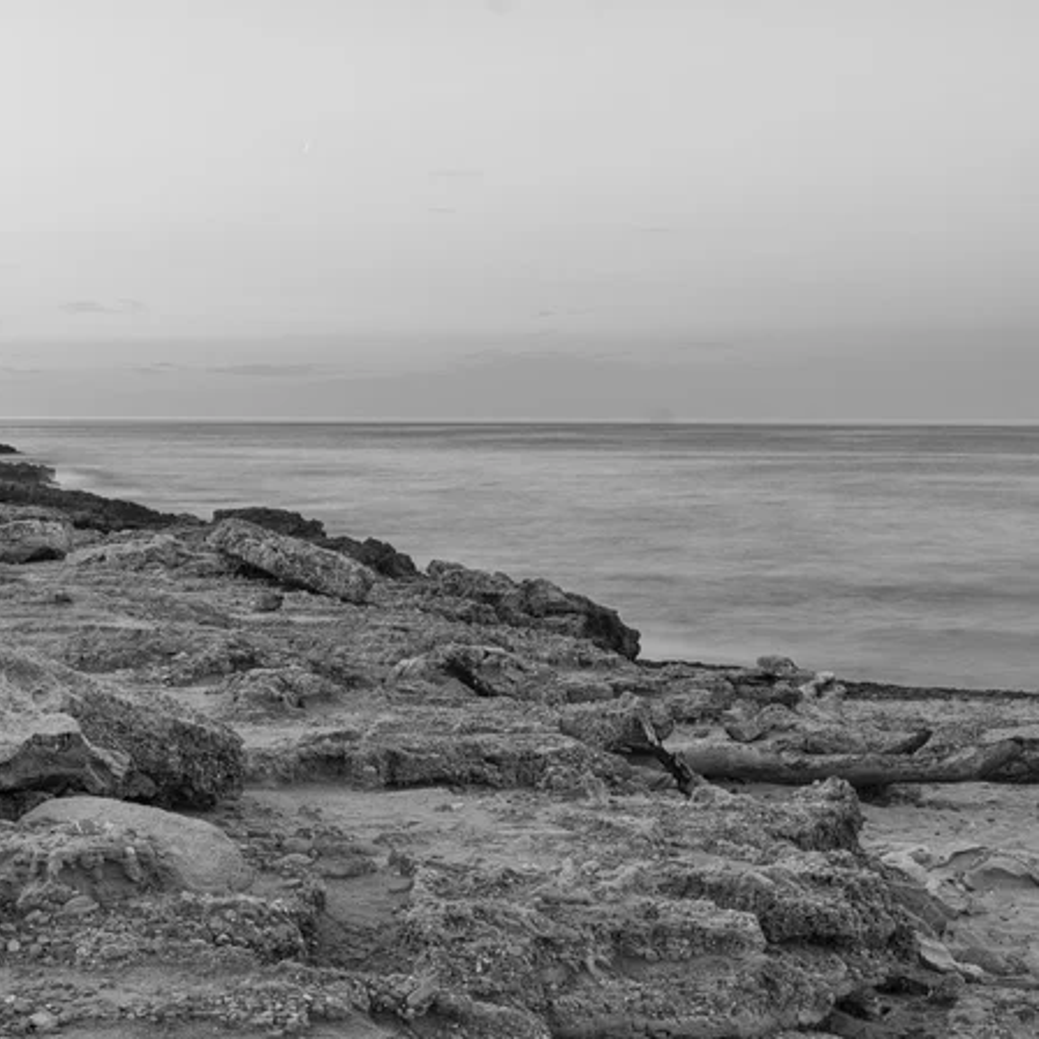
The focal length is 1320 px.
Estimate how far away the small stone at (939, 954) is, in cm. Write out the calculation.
Edges: (916, 940), (958, 970)
Real span: about 25.7 cm
Span in pixels = sqrt((958 - 916)^2 + (970 - 940)^2) = 52 px
Depth = focal length * real span / span in pixels = 1320 * 25.7 / 52 = 652.4 cm
